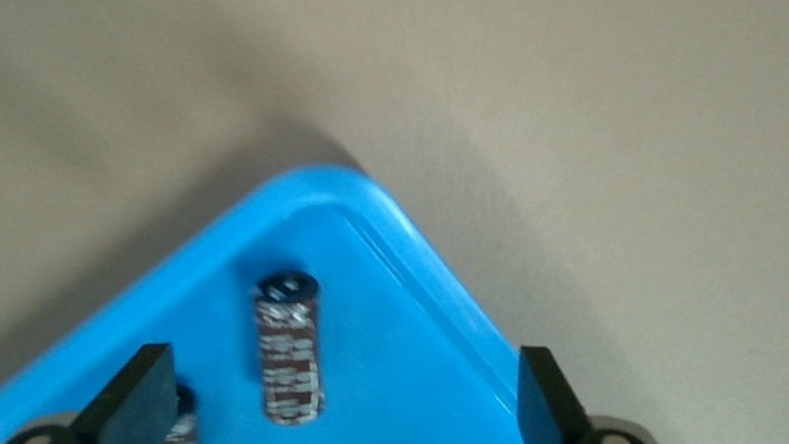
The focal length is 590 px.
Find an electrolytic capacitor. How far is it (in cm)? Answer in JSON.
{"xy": [285, 300], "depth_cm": 24.8}
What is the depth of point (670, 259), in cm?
30.4
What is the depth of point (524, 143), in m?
0.27
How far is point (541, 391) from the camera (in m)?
0.13
